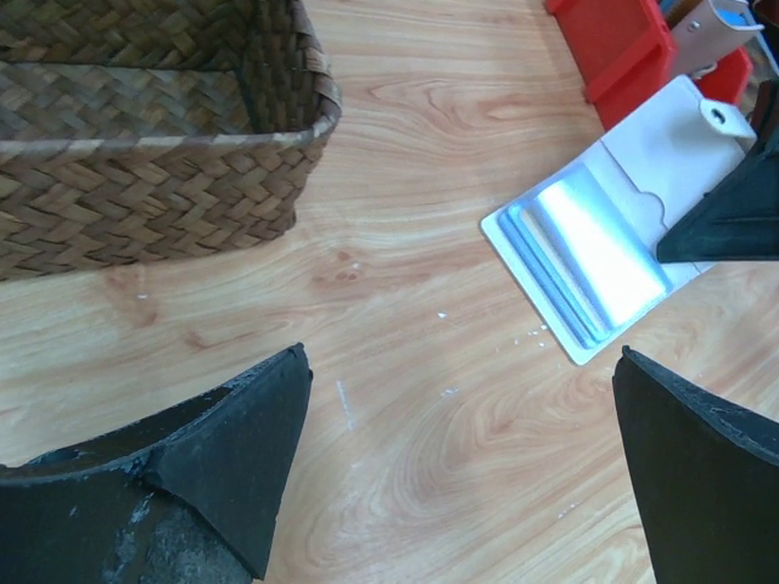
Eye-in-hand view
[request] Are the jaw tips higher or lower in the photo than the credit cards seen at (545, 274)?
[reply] lower
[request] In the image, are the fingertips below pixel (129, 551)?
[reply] no
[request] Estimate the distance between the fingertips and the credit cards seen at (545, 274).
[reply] 17.4 cm
